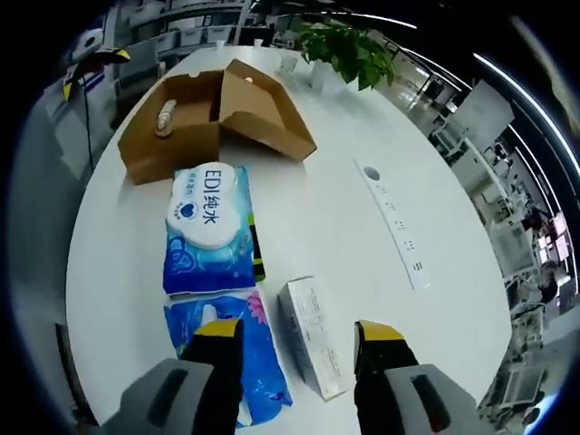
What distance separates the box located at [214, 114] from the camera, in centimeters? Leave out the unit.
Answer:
33.7
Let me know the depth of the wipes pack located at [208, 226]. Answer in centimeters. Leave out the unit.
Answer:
15.7
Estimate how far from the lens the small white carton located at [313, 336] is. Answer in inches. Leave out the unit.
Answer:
5.8
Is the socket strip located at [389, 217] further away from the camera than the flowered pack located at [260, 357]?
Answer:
Yes.
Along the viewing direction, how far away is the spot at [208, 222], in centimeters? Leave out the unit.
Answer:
15.8
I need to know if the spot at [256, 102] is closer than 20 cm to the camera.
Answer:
No.
